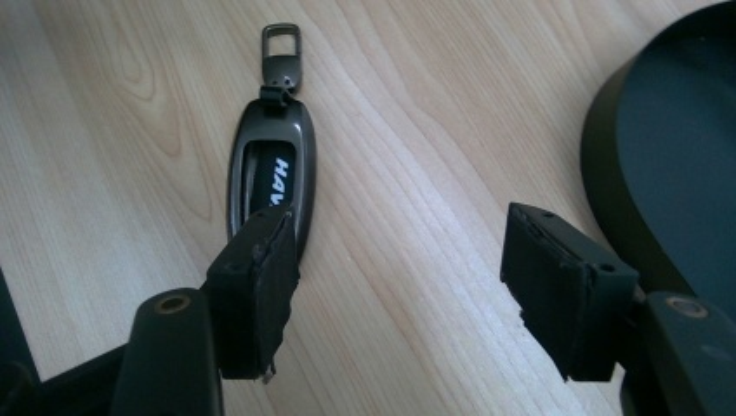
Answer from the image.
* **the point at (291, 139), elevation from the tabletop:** 0.8 in
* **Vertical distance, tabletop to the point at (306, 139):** 0.7 in
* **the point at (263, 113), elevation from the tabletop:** 0.7 in
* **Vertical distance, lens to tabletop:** 7.3 in
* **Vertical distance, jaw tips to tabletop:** 2.9 in
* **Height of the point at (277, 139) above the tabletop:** 0.8 in
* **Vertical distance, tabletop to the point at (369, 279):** 0.0 in
